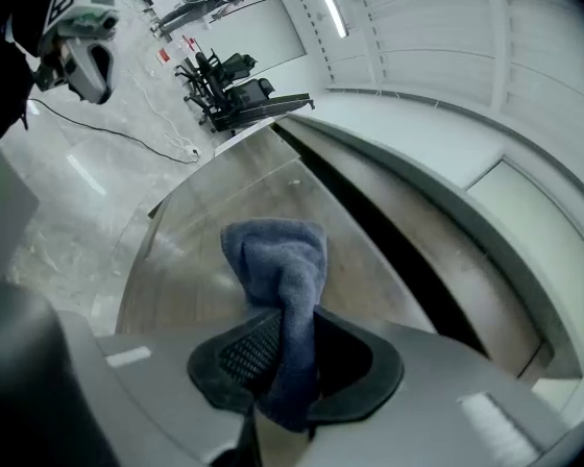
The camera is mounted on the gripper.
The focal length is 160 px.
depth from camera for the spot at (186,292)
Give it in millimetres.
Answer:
I'd say 179 mm.
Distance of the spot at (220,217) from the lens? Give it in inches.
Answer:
9.8 in.
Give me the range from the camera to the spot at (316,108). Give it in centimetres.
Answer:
About 223.4 cm from the camera.
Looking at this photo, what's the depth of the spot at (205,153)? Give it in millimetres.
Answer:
Its depth is about 1460 mm.
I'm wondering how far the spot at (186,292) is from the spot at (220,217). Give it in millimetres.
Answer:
The distance is about 126 mm.
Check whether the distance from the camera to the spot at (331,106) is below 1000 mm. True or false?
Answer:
False
